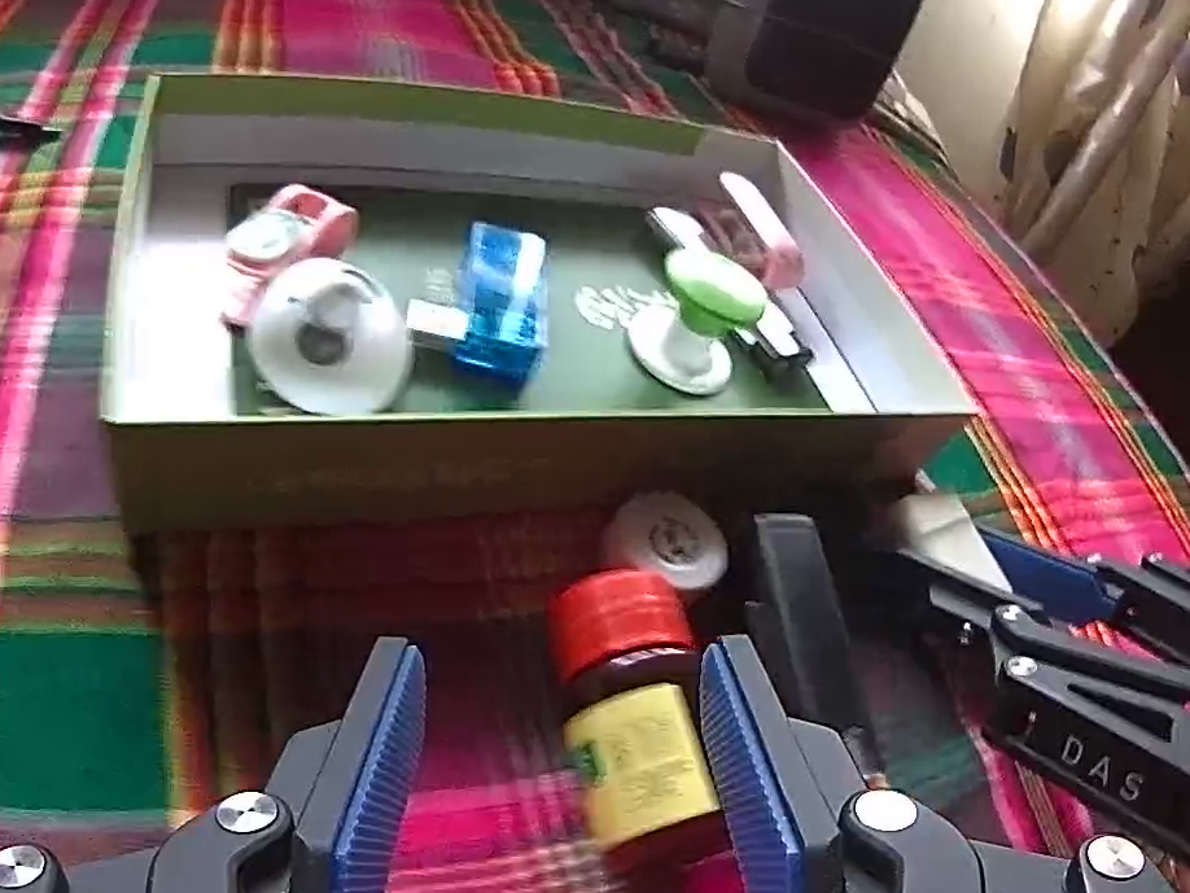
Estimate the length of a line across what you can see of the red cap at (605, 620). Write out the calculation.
Actual size ≈ 2.7 cm
Endpoints: (549, 636), (679, 600)
Size in pixels = sqrt((679 - 549)^2 + (636 - 600)^2) = 135 px
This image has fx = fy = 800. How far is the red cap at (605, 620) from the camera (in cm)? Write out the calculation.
Distance = focal length * actual size / size in pixels = 800 * 2.7 / 135 = 16.0 cm
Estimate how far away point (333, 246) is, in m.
0.21
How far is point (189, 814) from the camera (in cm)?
12.4
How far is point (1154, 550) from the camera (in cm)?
29.0
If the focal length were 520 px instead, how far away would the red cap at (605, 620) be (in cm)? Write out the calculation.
Distance = focal length * actual size / size in pixels = 520 * 2.7 / 135 = 10.4 cm
